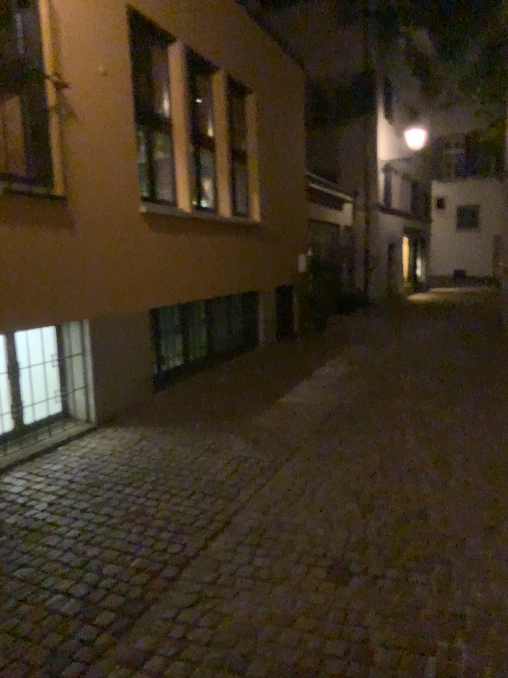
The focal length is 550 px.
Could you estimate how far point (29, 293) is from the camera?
4414 millimetres

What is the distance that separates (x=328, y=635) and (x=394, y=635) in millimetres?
268

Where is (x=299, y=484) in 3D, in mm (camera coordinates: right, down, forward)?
(318, 1056, 3818)

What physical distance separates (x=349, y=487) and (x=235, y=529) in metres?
0.91

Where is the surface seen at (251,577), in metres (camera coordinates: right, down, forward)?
(-0.01, 1.21, 2.73)

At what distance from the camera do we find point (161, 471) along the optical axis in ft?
13.4

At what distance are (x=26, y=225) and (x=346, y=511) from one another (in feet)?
10.5

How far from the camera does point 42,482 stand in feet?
12.9

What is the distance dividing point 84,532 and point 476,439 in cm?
305

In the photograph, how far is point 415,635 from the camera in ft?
7.36

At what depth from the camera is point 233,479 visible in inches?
155

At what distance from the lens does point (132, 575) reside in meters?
2.82

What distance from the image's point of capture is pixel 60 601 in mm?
2611

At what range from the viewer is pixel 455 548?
9.46ft

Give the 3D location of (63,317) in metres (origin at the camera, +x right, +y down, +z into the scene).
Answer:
(-1.64, -0.12, 4.80)

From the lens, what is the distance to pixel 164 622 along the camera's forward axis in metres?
2.45
